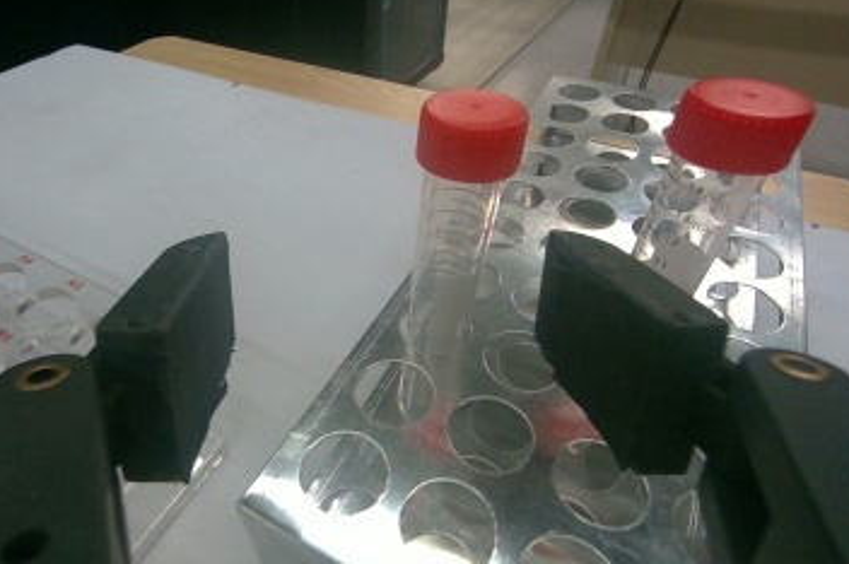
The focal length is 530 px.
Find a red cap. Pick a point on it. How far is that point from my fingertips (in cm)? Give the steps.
Where the fingertips would meet: at (390, 305), depth ~ 11.2 cm
Red cap: at (471, 133), depth ~ 9.6 cm
Ahead = object depth - fingertip depth = 9.6 - 11.2 = -1.6 cm
Right of the fingertips ~ 1.4 cm
Down from the fingertips ~ -3.2 cm
Straight-line distance = sqrt(ahead**2 + right**2 + down**2) = sqrt((-1.6)**2 + 1.4**2 + (-3.2)**2) = 3.8 cm
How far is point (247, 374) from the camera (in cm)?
22.1
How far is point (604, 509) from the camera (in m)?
0.104
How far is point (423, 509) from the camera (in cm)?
10.6
